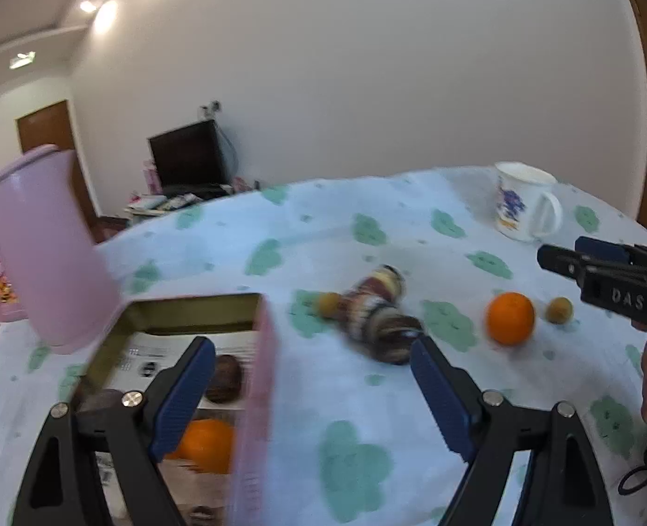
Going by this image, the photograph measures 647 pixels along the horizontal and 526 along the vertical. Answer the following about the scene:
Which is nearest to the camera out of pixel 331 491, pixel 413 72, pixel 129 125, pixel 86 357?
pixel 331 491

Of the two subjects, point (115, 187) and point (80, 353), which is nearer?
point (80, 353)

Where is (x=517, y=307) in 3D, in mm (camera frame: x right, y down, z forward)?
(159, 36, 192)

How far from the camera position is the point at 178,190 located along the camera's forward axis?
1.891 meters

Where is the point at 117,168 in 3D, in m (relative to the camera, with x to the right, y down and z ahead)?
(-2.233, -1.045, 2.389)

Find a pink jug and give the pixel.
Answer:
(40,252)

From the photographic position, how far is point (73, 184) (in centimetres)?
271.2

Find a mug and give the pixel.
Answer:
(522, 208)

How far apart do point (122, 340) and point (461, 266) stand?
0.369 metres

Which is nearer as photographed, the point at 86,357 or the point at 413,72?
the point at 86,357

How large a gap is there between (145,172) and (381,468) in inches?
103.96

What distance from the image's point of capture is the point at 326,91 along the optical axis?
124.2 cm

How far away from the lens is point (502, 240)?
34.8 cm

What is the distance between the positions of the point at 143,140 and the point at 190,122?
29.01 inches

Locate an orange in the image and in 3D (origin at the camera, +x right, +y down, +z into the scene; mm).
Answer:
[205,446], at (-66, 104, 127)

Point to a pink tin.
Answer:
(252,411)

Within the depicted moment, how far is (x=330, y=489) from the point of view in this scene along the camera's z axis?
0.129m

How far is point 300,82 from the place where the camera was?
126.3 centimetres

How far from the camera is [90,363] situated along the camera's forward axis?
162 millimetres

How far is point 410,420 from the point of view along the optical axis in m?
0.164

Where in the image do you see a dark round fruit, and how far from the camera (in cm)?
(225, 378), 17.5 cm

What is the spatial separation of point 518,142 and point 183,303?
1.369 metres

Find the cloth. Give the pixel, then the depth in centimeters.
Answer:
(347, 411), 17.6 centimeters
